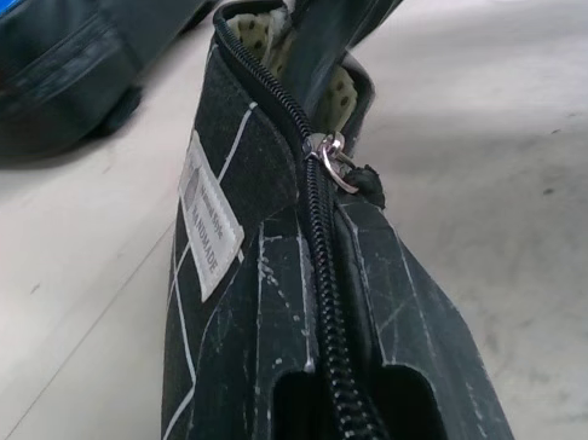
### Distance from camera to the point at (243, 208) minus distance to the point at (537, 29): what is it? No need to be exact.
about -214 mm

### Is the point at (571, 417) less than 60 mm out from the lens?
no

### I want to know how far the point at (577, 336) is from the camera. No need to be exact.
about 162 mm

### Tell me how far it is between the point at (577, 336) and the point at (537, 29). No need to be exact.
about 256 mm

